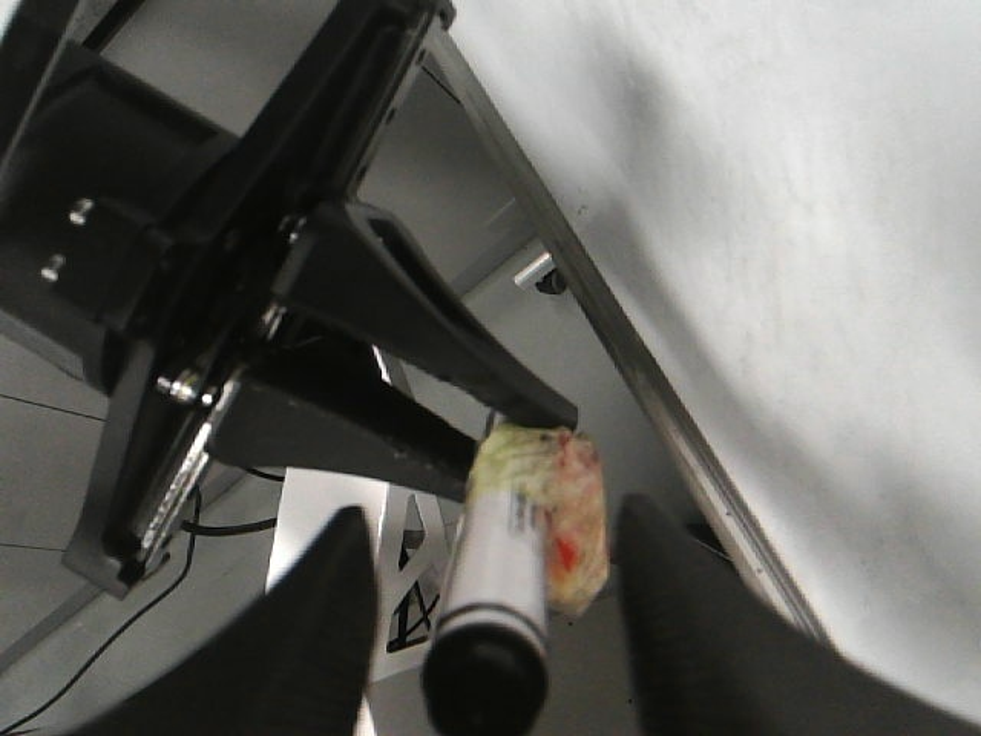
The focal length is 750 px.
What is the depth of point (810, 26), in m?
0.168
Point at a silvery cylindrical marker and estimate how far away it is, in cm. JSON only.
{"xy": [485, 678], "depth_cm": 9.0}
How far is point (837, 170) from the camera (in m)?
0.170
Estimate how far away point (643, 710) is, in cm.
10.5
